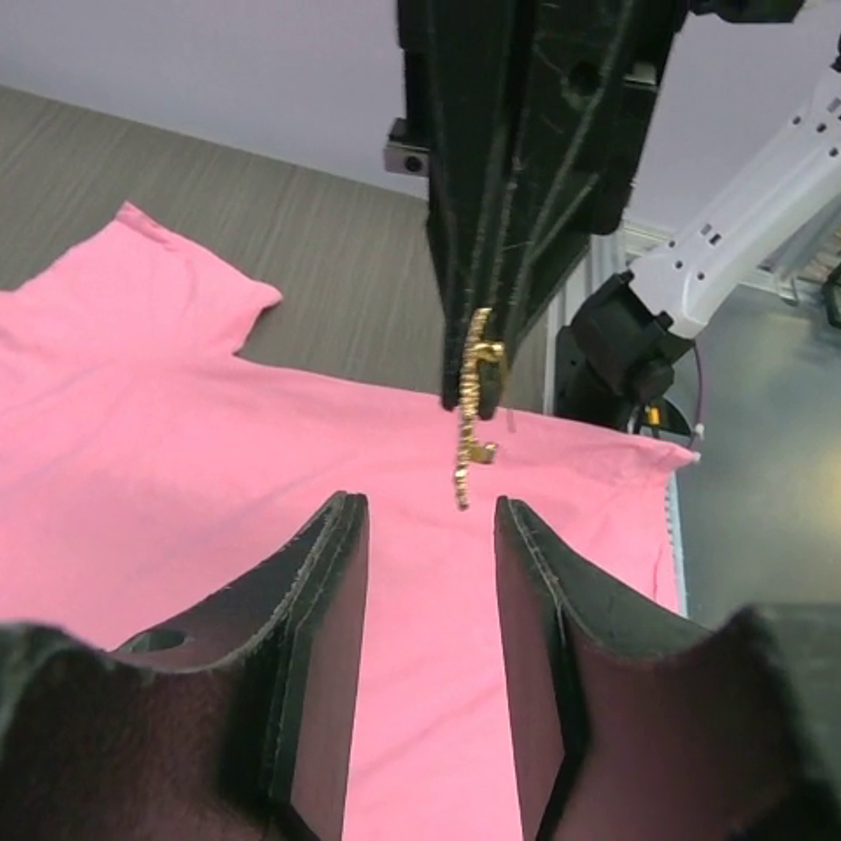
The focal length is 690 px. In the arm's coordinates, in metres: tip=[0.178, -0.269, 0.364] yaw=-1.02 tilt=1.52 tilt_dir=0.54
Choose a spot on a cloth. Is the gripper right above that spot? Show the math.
Cloth: at (98, 465)
Where the gripper would land: (333, 785)
Gap right in the image ≈ -0.190 m
Gap up in the image ≈ 0.206 m
Image right, in the arm's axes = (cos(yaw), sin(yaw)) = (cos(-1.02), sin(-1.02)) = (0.523, -0.852)
Image up, in the arm's axes = (-sin(yaw), cos(yaw)) = (0.852, 0.523)
Move = gap right × image right + gap up × image up = -0.190 × (0.523, -0.852) + 0.206 × (0.852, 0.523) = (0.076, 0.270) m
Goal = tip + move = (0.178, -0.269) + (0.076, 0.270) = (0.254, 0.001) m
Length of the move = √(0.076² + 0.270²) = 0.280 m
Lined up (within 0.02 m)? 0.280 ≥ 0.02, so no
